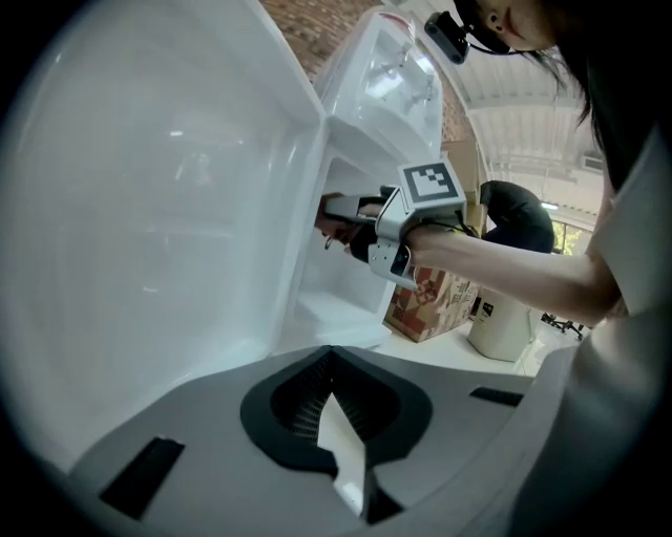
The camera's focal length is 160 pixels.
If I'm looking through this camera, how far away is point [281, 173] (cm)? 15.3 cm.
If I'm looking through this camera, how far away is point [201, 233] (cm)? 11.0 cm.
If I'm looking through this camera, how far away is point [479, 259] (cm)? 14.6 cm.
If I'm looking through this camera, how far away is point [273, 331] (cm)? 20.0 cm.
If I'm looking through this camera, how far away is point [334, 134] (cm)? 18.5 cm.
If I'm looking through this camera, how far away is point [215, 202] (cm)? 11.3 cm.
